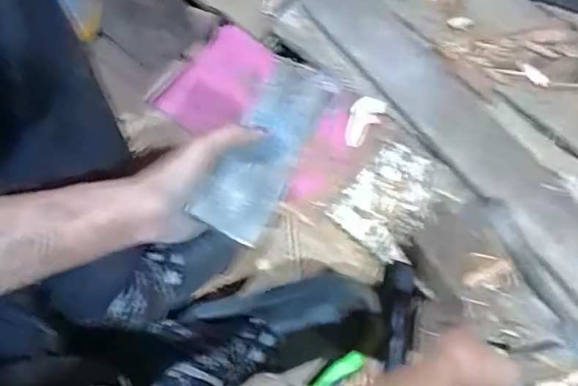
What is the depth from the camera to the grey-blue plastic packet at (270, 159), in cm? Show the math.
Edges: (313, 69), (216, 230)
True span parallel to the image plane ≈ 16.6 cm
Apparent span = √((313 - 216)² + (230 - 69)²) = 188 px
Focal length ≈ 540 px
Distance from the camera = focal length × true span / apparent span = 540 × 16.6 / 188 = 47.7 cm
